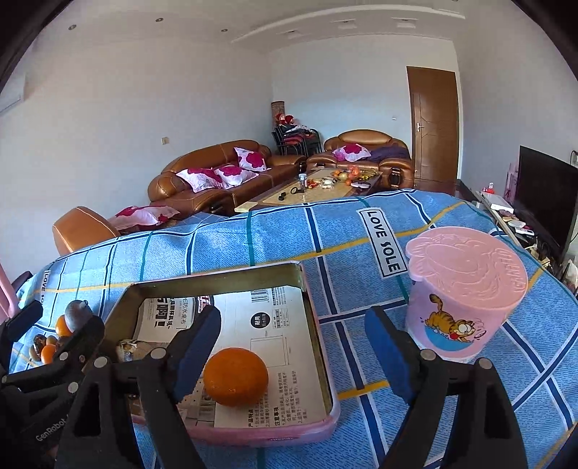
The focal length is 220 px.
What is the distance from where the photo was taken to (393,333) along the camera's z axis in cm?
8.2

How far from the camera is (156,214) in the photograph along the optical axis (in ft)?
4.149

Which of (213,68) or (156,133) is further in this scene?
(213,68)

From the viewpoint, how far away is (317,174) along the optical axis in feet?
6.377

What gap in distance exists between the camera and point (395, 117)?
9.842 ft

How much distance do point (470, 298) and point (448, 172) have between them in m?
4.221

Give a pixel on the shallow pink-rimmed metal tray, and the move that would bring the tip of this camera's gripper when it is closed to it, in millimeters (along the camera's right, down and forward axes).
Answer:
[327,426], offset (17, 54, -45)

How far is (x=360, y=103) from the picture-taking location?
311.5cm

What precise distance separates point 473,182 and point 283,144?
10.543 feet

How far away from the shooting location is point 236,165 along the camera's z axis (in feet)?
8.778

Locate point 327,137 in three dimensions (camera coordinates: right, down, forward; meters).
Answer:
(0.652, -2.032, 3.675)

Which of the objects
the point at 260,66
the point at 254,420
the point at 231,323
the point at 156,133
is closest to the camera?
the point at 254,420

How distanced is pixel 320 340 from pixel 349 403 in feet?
0.194

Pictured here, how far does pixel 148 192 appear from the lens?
2058 millimetres

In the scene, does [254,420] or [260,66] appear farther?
[260,66]

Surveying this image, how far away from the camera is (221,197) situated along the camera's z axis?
6.325 ft

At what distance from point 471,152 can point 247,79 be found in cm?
390.2

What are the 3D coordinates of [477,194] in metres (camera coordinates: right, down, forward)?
(2.698, -0.779, 2.319)

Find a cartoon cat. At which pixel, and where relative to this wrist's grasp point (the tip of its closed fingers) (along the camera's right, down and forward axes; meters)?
(448, 323), offset (0.100, 0.011, -0.019)
